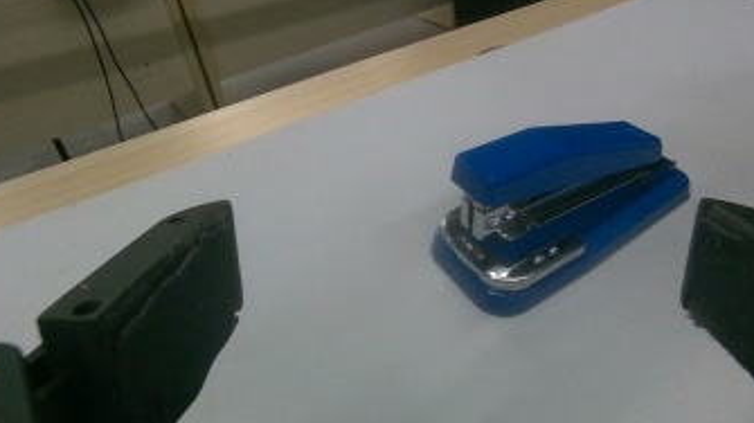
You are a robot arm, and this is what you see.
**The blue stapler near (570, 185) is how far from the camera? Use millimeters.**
roughly 205 millimeters

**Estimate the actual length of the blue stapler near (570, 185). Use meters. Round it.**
roughly 0.12 meters

